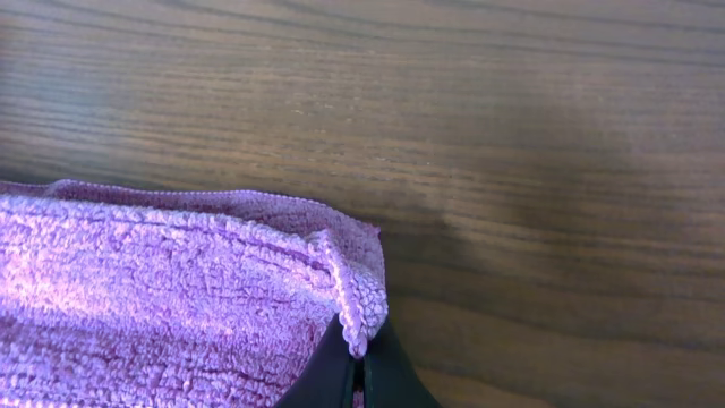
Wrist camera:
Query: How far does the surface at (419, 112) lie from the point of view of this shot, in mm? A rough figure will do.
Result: Approx. 187 millimeters
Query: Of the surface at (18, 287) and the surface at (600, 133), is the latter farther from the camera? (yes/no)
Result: Yes
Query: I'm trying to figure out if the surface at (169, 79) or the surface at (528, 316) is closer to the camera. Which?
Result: The surface at (528, 316)
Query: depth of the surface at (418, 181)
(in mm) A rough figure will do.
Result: Approx. 170 millimeters
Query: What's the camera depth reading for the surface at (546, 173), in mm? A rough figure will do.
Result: Approx. 166 millimeters
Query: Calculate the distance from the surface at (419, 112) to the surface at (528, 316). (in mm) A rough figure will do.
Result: Approx. 107 millimeters
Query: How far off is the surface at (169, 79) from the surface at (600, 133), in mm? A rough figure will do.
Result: Approx. 232 millimeters
